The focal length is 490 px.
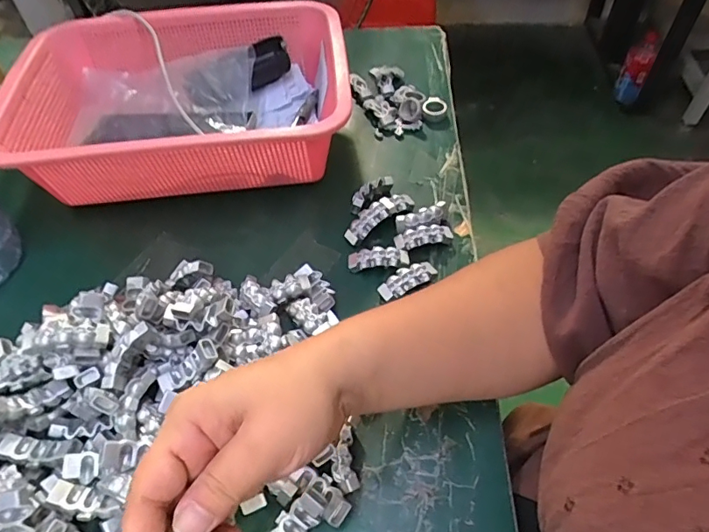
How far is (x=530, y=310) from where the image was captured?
294 millimetres

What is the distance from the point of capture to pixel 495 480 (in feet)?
0.971

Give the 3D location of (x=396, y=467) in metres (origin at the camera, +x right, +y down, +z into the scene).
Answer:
(0.026, 0.128, 0.303)

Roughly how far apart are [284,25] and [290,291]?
308mm

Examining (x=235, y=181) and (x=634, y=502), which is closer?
(x=634, y=502)

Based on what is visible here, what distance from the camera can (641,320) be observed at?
0.240 metres

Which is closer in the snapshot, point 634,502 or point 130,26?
point 634,502

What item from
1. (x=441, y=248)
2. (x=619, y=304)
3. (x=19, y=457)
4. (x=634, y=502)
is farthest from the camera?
(x=441, y=248)

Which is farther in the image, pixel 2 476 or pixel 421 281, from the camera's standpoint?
pixel 421 281

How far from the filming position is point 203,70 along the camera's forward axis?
484mm

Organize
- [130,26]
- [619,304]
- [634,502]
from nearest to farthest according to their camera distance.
[634,502] → [619,304] → [130,26]

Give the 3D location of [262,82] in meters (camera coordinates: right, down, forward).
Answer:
(-0.093, -0.185, 0.518)

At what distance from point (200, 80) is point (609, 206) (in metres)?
0.378

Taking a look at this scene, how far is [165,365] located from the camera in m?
0.338

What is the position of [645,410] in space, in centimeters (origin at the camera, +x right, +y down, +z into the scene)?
(11.9, 5.9, 19.5)

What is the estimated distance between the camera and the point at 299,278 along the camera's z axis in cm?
38.2

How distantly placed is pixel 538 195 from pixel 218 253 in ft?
4.260

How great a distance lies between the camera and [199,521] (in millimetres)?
208

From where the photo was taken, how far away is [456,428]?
12.51 inches

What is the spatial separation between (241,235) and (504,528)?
1.000 ft

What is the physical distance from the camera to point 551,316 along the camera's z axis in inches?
11.49

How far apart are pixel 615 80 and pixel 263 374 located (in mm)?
1889

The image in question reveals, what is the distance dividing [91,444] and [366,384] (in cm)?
19.1
